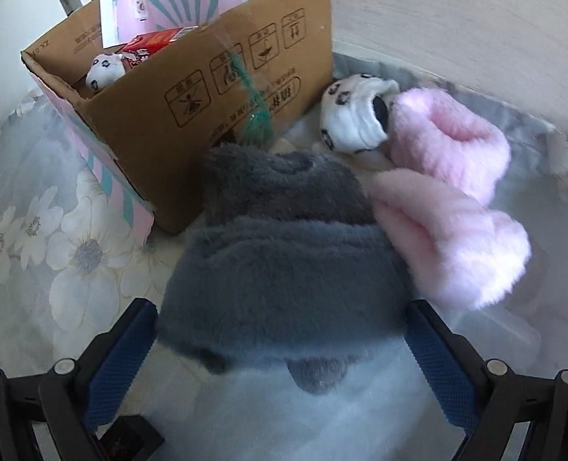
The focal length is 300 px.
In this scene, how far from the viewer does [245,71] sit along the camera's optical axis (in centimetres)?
13.3

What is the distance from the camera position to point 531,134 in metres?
0.133

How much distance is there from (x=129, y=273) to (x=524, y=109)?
0.897 ft

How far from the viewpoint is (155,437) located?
105 mm

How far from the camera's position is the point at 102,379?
6.4 cm

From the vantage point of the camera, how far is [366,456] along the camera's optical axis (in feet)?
0.298

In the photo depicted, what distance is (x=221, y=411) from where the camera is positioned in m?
0.110

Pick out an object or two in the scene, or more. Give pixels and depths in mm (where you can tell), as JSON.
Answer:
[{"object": "grey fluffy sock", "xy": [284, 260]}, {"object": "small white spotted sock", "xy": [104, 71], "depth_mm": 210}, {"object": "red carton", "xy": [151, 46]}, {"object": "cardboard box", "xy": [200, 88]}]

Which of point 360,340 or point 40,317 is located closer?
point 360,340

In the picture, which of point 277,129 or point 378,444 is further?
point 277,129

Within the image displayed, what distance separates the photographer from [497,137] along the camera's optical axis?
120 mm

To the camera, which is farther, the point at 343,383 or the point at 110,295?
the point at 110,295

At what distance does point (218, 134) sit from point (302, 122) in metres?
0.068

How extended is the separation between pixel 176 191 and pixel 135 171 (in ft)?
0.094

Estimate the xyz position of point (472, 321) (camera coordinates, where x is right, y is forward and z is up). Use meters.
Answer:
(0.081, 0.108, -0.040)

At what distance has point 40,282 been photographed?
0.543 ft

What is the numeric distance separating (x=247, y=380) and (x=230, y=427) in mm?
23

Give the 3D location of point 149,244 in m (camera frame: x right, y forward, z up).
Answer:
(-0.078, 0.166, -0.009)
